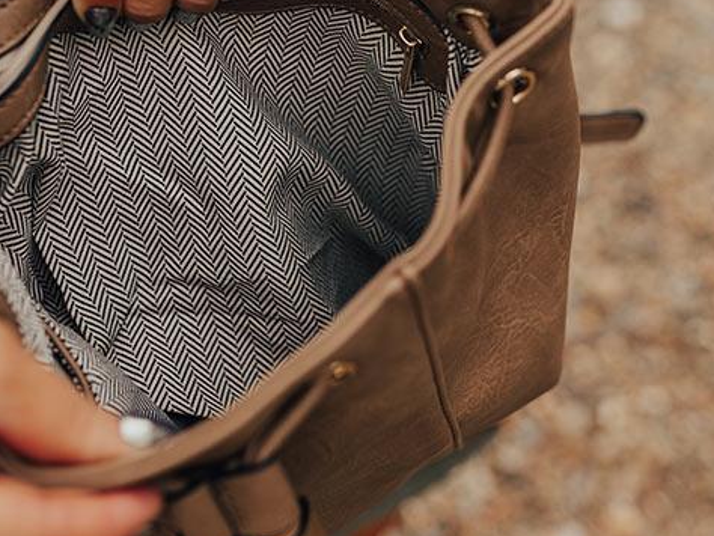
| the bag side panel at (509, 258) z-depth (centimeters) | 61.4 |
| depth reading for point (537, 155) (centimeters) | 59.3 |
| camera range to point (27, 79) (centimeters) | 61.5 |
| point (238, 35) depth (from camera) (centimeters) | 64.9 |
| spatial distance the bag side panel at (509, 258) to point (238, 35) (centimeters) | 12.4 |
| point (537, 155) distance from point (320, 146) (centimeters) | 10.7 |
